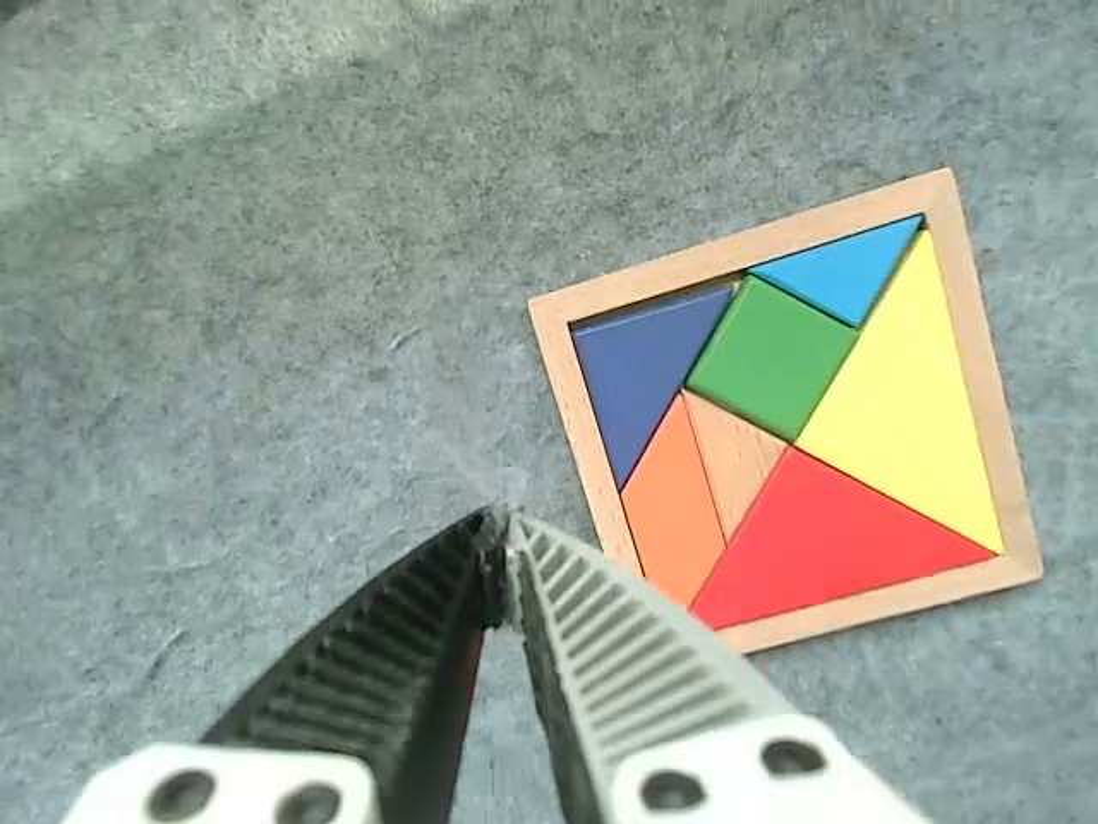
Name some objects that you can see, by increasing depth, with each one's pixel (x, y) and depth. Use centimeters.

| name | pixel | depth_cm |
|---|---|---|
| dark blue triangle block | [843, 278] | 21.3 |
| green square block | [772, 356] | 21.7 |
| yellow triangle block | [898, 418] | 22.0 |
| wooden puzzle tray | [798, 426] | 22.1 |
| dark blue triangle block | [633, 364] | 22.4 |
| red triangle block | [814, 533] | 22.6 |
| orange parallelogram block | [669, 510] | 22.8 |

